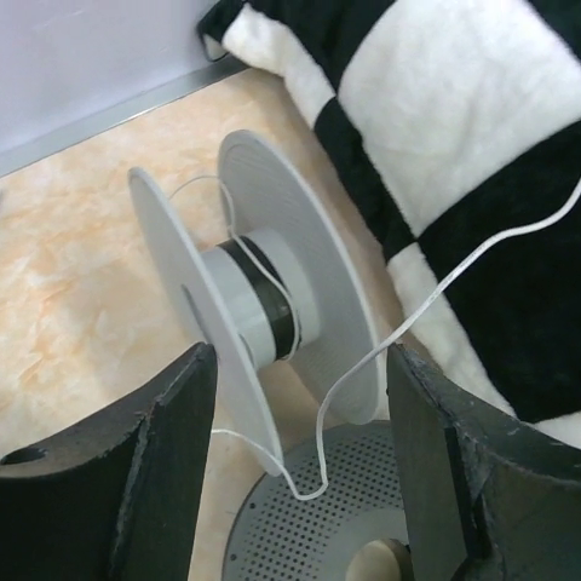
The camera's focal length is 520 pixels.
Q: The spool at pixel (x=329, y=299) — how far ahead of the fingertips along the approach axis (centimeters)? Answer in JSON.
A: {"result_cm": 9.8}
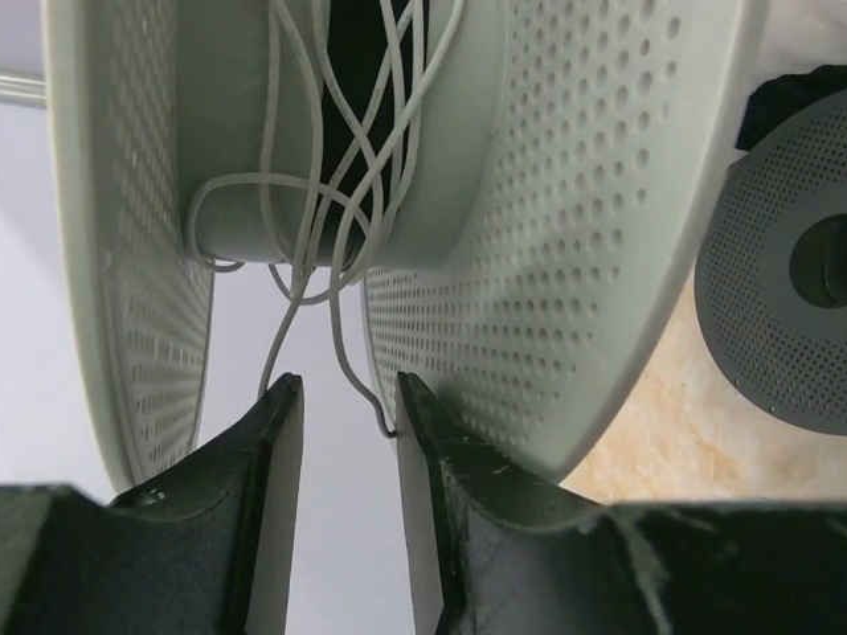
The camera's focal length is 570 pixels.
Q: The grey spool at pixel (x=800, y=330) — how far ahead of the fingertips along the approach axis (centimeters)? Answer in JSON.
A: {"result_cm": 13.5}
